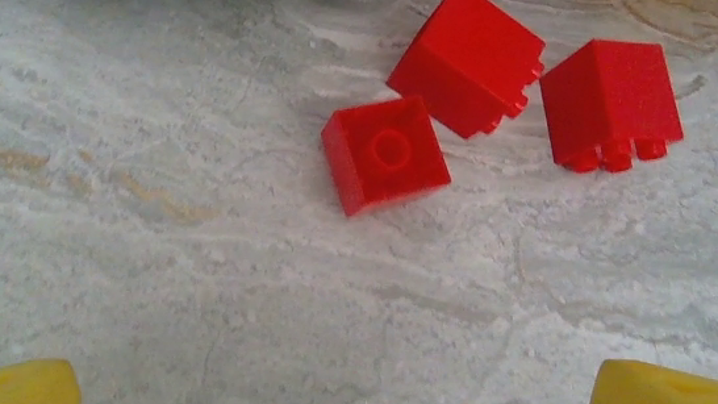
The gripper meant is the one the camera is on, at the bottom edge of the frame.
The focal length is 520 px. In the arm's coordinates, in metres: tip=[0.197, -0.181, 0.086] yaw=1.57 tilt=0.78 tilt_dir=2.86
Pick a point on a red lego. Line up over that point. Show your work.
Red lego: at (608, 99)
Going straight down, the gripper lands at: (273, 375)
Offset right in the picture ≈ 0.110 m
Offset up in the picture ≈ 0.091 m
Picture right, in the arm's axes = (cos(yaw), sin(yaw)) = (cos(1.57), sin(1.57)) = (0.001, 1.000)
Picture up, in the arm's axes = (-sin(yaw), cos(yaw)) = (-1.000, 0.001)
Move = offset right × picture right + offset up × picture up = 0.110 × (0.001, 1.000) + 0.091 × (-1.000, 0.001) = (-0.091, 0.110) m
Target = tip + move = (0.197, -0.181) + (-0.091, 0.110) = (0.106, -0.071) m
Length of the move = √((-0.091)² + 0.110²) = 0.143 m
Already lined up (within 0.02 m)? 0.143 ≥ 0.02, so no
